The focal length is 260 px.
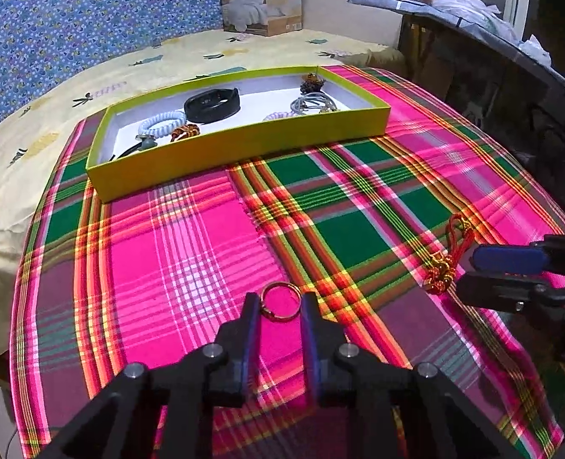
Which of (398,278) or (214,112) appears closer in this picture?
(398,278)

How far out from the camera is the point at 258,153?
205 millimetres

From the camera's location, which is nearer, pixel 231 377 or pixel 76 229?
pixel 231 377

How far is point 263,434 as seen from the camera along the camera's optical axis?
8.6cm

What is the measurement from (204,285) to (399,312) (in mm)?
106

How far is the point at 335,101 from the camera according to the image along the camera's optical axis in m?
0.30

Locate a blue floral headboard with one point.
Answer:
(71,14)

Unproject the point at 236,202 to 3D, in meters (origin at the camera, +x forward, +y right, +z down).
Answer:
(0.173, -0.031, -0.018)

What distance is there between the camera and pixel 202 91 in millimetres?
276

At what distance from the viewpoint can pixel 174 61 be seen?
2.541 feet

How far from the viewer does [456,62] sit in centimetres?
83.9

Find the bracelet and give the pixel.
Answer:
(449,253)

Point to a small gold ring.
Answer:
[281,300]

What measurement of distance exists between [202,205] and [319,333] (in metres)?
0.12

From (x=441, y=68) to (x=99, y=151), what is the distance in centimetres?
136.2

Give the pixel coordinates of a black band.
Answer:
[212,104]

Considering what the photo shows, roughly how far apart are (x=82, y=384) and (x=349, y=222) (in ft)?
0.61

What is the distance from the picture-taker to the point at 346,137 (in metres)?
0.23

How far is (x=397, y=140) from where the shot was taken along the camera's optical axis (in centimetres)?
24.5

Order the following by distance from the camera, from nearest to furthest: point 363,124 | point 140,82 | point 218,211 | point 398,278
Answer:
point 398,278
point 218,211
point 363,124
point 140,82

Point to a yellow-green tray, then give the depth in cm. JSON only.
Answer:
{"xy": [240, 145], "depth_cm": 19.1}

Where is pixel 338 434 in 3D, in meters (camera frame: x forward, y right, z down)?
(0.086, 0.025, 0.090)

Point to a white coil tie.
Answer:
(159, 123)
